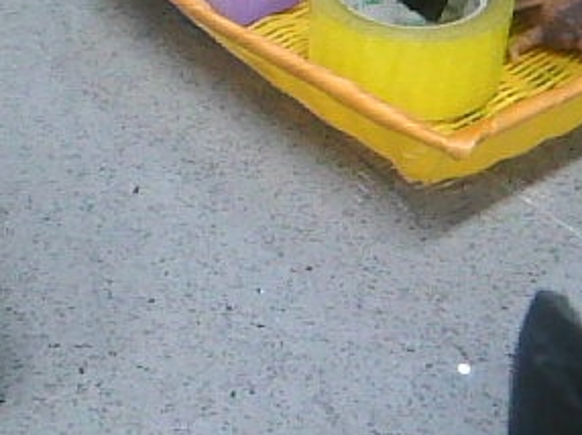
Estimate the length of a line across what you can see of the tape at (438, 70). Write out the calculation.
Real size ≈ 10.4 cm
Opposite edges: (310, 19), (505, 51)
Apparent size = √((505 - 310)² + (51 - 19)²) = 198 px
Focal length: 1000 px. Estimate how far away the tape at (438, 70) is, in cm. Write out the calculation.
Distance from the camera = focal length × real size / apparent size = 1000 × 10.4 / 198 = 52.5 cm
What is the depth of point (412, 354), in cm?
41.5
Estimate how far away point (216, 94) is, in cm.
56.2
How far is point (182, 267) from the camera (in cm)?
45.1
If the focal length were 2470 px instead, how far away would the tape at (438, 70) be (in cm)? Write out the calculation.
Distance from the camera = focal length × real size / apparent size = 2470 × 10.4 / 198 = 129.7 cm
